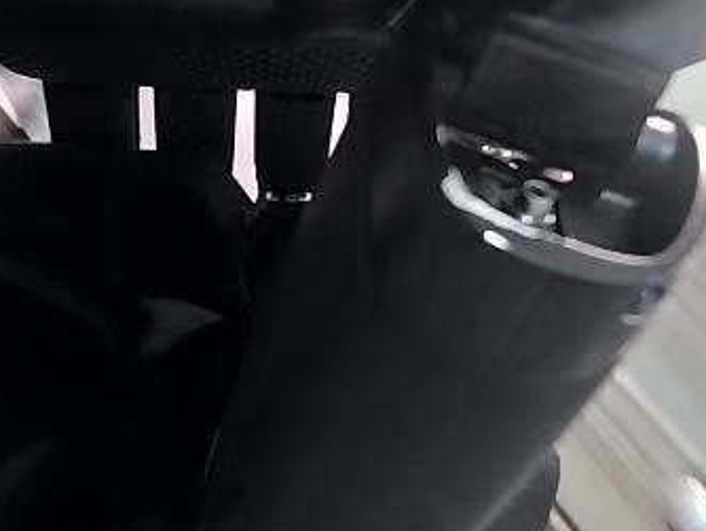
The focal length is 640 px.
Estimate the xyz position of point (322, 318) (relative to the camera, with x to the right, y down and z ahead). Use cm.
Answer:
(-0.4, 0.6, 7.0)

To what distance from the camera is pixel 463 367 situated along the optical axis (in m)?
0.066

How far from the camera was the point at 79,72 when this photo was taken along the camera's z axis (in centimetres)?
9.7

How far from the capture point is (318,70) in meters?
0.097

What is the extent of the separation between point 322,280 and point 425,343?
1.3 centimetres

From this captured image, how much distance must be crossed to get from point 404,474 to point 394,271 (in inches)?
1.02

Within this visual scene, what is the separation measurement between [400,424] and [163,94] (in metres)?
0.085

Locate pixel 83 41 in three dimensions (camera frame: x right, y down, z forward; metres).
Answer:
(-0.039, -0.032, 0.087)

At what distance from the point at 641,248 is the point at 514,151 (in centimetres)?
1.5

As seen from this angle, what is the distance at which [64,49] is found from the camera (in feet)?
0.287

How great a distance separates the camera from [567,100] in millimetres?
61

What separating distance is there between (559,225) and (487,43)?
0.019 meters

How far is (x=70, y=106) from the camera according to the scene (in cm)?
12.1

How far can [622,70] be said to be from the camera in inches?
2.31

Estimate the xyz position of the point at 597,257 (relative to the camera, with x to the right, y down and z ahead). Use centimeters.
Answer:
(2.1, -0.1, 5.9)

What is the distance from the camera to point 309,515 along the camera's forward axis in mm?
80

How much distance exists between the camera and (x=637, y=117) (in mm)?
63
